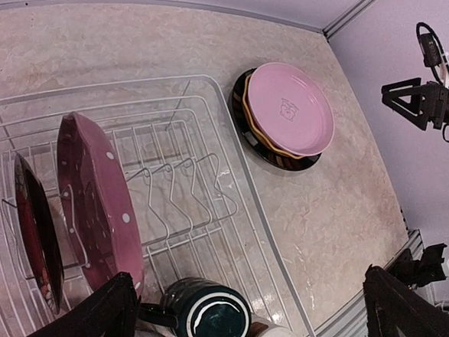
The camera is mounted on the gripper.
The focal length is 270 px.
Operator: Along the line the hand is pointing, how far ahead of the fingertips does the dish rack at [167, 125] lie? A rough figure will do. Reply in plain English.
Robot: 33 cm.
Operator: Relative to the TCP, is the dish rack at [167, 125] off to the right? Reply YES or NO.
Robot: NO.
Operator: how much left or right till im lined up with the black plate at [287, 164]
A rough figure will do. Reply in plain English.
Robot: Best guess: 8 cm to the right.
Operator: how far is the black plate at [287, 164] in front of gripper along the direction its pointing
A rough figure will do. Reply in plain English.
Robot: 36 cm from the fingertips.
